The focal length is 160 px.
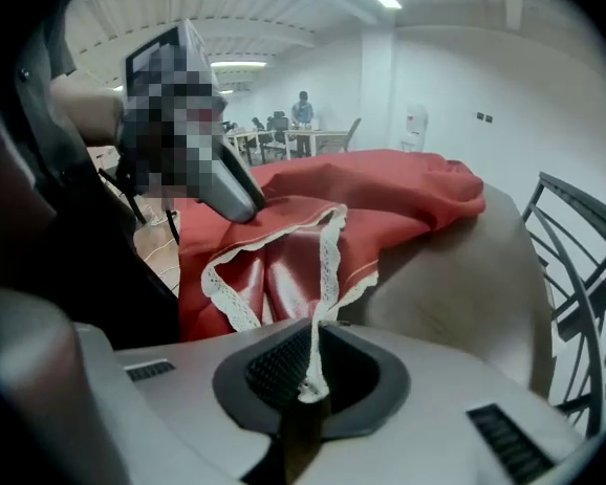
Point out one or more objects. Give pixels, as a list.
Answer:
- hem (324,269)

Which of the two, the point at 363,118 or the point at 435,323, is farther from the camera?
the point at 363,118

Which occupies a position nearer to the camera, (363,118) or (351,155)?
(351,155)

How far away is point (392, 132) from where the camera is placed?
2.031 meters

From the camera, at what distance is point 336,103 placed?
256.8 centimetres

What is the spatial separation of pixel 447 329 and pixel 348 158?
2.066 feet

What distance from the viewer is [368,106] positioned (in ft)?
6.573

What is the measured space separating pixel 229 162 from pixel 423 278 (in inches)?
10.90

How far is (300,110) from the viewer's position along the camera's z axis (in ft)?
9.619

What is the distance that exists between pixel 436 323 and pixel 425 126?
9.196ft

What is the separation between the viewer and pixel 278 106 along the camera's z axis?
12.941ft

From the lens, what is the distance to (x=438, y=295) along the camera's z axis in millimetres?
154

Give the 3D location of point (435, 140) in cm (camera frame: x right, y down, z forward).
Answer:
(190.2, -148.9, 160.3)

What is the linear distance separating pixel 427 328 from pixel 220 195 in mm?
243

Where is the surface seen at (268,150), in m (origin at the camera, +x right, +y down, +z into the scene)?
(-1.103, -2.885, 4.526)

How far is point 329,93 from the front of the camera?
254.3cm

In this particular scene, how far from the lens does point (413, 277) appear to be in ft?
0.592

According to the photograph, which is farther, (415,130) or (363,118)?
(363,118)
